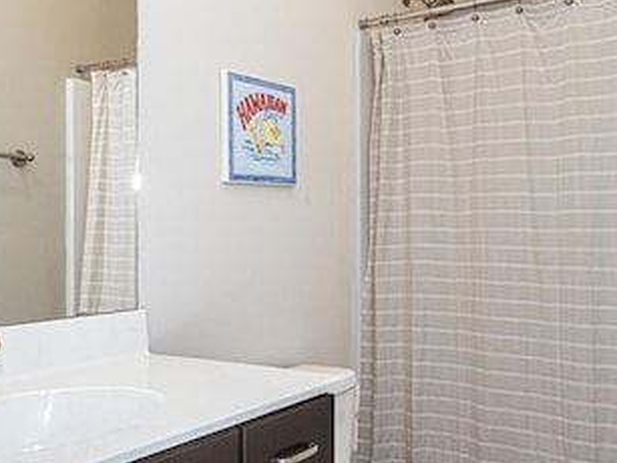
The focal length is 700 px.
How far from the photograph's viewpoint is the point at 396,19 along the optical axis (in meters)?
2.30

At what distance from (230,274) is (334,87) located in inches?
29.8

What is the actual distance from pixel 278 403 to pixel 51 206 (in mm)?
683

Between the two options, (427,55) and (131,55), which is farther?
(427,55)

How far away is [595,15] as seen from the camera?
6.28 feet

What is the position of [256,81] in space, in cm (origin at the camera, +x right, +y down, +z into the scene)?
(-14, -40, 192)

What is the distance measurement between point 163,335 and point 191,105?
55 cm

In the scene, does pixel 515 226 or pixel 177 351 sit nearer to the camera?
pixel 177 351

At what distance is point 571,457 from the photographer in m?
1.96

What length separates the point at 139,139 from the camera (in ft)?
5.34

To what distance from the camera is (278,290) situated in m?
2.03

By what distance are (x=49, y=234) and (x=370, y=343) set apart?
117 centimetres

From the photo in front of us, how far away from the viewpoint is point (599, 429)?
1921mm

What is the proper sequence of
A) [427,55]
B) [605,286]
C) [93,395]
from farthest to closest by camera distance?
1. [427,55]
2. [605,286]
3. [93,395]

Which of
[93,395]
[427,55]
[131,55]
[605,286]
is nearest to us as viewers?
[93,395]

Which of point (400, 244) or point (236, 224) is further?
point (400, 244)

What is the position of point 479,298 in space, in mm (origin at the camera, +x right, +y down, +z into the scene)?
(533, 210, 2131)

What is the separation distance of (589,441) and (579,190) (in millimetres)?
724

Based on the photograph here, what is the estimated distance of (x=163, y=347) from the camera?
5.51 feet

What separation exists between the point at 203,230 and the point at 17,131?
0.49 meters

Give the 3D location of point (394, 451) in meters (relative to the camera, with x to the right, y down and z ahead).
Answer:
(0.29, 0.73, 2.29)

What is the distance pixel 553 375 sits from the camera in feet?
6.55

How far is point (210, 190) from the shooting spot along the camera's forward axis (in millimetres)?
1797
